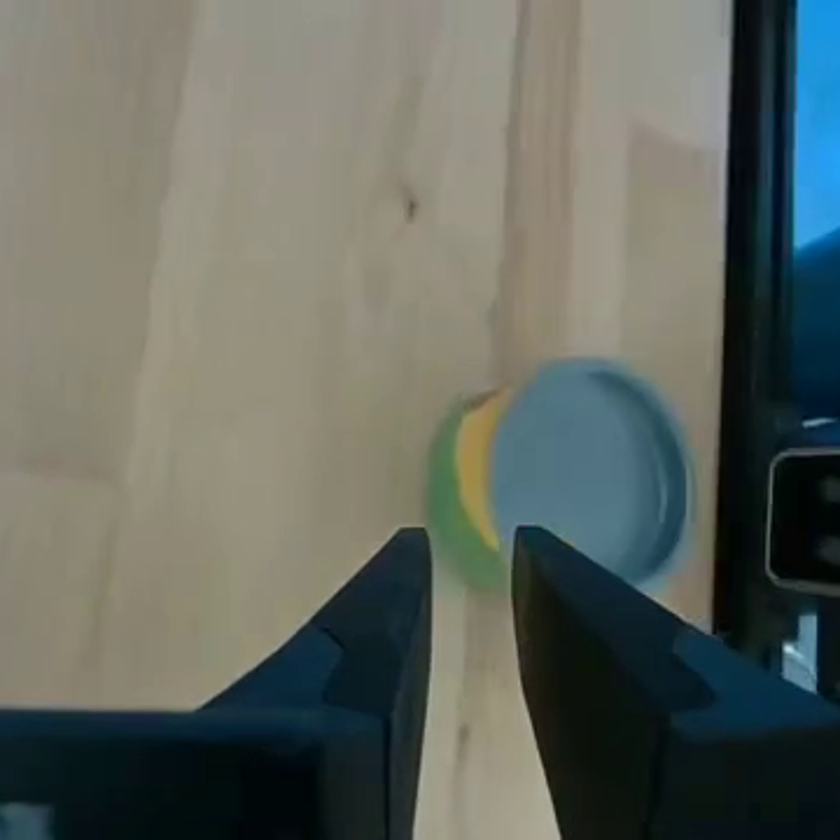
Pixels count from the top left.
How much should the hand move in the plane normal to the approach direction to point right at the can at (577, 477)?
It's 3.6cm right and 2.1cm down in the gripper's frame.

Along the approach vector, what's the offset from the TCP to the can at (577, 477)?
7.9cm forward.

